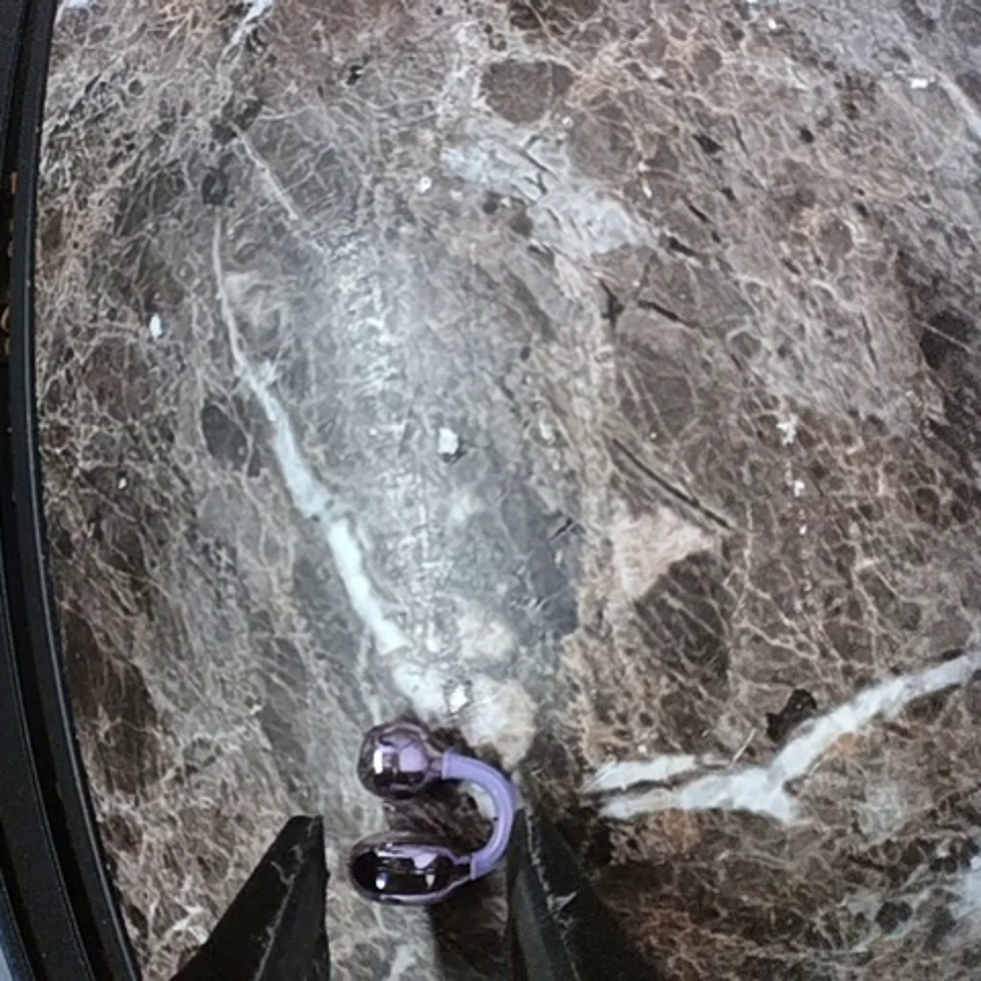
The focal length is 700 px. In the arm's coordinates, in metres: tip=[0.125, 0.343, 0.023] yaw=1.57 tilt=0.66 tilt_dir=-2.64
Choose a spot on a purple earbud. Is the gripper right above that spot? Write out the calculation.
Purple earbud: pixel (413, 871)
Where the gripper would land: (416, 847)
Error right in the picture ≈ 0.000 m
Error up in the picture ≈ -0.003 m
Picture right, in the arm's axes = (cos(yaw), sin(yaw)) = (cos(1.57), sin(1.57)) = (0.001, 1.000)
Picture up, in the arm's axes = (-sin(yaw), cos(yaw)) = (-1.000, 0.001)
Move = error right * picture right + error up * picture up = 0.000 * (0.001, 1.000) + (-0.003) * (-1.000, 0.001) = (0.003, 0.000) m
Goal = tip + move = (0.125, 0.343) + (0.003, 0.000) = (0.128, 0.343) m
Distance to move = sqrt(0.003^2 + 0.000^2) = 0.003 m
Lined up (within 0.02 m)? 0.003 < 0.02, so yes
